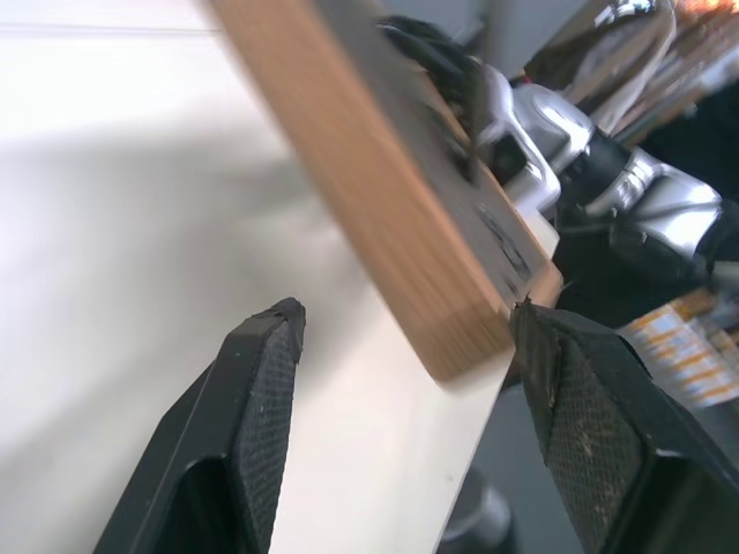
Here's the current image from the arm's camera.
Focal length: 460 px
Is point [184, 425] or point [693, 256] the nearer one?
Answer:
Point [184, 425] is nearer.
From where this photo was taken, how far away is point [364, 166]? No need to be exact.
Answer:
Depth: 5 inches.
camera distance: point [586, 124] less than point [637, 364]? Write 1 for yes and 0 for no.
Answer:
0
